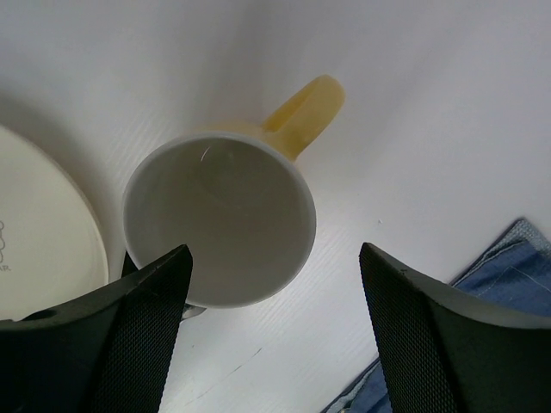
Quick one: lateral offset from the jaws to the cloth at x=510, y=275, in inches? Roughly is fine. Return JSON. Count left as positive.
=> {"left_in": -7}
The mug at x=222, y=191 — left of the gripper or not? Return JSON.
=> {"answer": true}
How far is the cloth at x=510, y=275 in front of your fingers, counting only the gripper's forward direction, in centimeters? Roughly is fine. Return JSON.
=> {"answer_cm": 4}
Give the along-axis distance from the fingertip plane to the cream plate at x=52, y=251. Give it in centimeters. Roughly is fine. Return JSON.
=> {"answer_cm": 5}
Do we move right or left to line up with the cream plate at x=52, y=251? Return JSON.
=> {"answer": "left"}
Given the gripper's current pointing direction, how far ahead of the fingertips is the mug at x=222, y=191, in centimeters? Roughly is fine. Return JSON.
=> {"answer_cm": 8}
